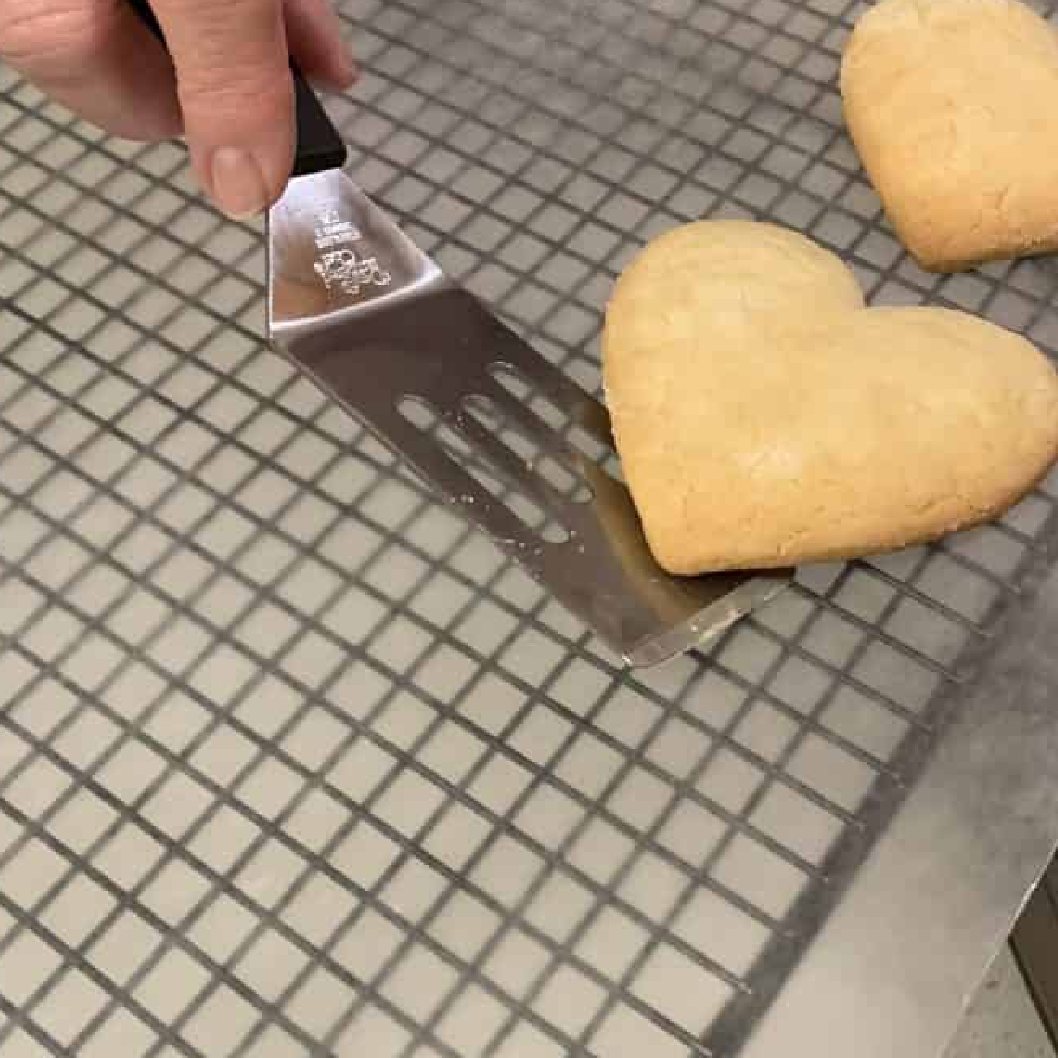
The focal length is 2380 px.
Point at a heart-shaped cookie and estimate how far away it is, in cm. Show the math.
Location: (807, 405)
Endpoints: (603, 367), (1055, 455)
Apparent size = √((1055 - 603)² + (455 - 367)²) = 460 px
Real size ≈ 7.5 cm
Distance = focal length × real size / apparent size = 2380 × 7.5 / 460 = 38.8 cm
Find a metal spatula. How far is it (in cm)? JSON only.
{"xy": [473, 407], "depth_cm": 39.8}
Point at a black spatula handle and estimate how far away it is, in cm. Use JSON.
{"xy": [307, 106], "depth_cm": 41.3}
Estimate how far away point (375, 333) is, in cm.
40.8
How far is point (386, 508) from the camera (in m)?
0.402
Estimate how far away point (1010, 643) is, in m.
0.380
